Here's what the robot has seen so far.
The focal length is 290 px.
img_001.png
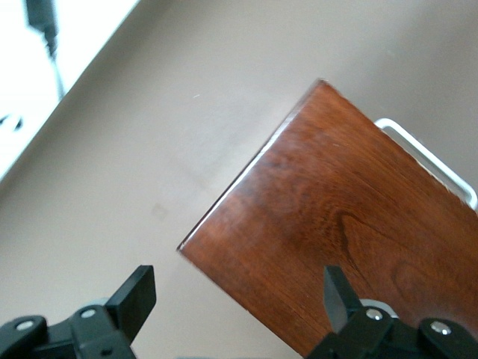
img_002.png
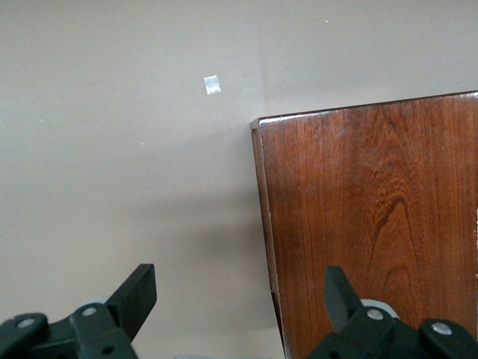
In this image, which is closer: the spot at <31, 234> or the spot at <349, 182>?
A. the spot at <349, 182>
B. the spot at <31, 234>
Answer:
A
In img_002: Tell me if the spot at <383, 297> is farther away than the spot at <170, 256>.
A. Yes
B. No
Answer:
B
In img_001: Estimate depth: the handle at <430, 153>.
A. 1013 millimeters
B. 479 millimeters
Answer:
B
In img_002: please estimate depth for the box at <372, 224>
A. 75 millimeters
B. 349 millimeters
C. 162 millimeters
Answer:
B
